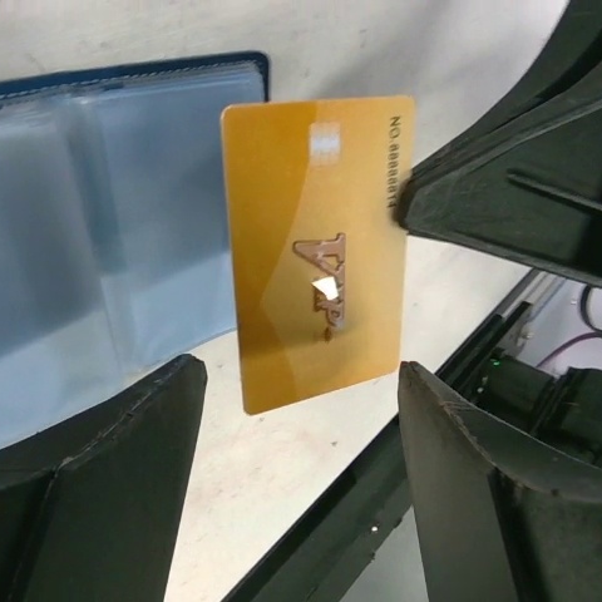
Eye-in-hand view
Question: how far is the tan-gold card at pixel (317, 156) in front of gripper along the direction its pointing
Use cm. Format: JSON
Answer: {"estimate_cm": 4}

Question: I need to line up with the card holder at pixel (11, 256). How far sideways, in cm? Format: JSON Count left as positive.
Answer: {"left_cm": 8}

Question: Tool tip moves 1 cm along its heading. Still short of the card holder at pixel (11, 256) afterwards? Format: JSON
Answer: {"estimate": true}

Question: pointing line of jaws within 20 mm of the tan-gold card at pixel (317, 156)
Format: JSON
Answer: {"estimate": false}

